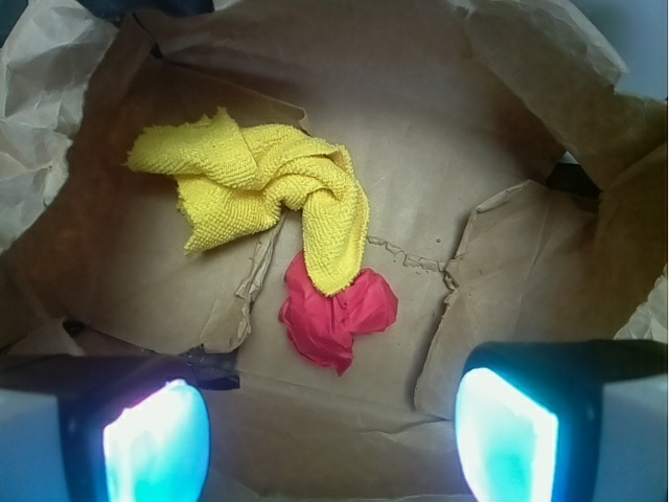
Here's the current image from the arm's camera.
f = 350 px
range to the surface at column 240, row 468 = 14.4 centimeters.
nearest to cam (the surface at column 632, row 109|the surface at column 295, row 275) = The surface at column 632, row 109.
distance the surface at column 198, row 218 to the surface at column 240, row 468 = 11.0 centimeters.
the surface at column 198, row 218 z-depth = 15.4 centimeters.
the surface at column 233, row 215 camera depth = 16.4 centimeters.
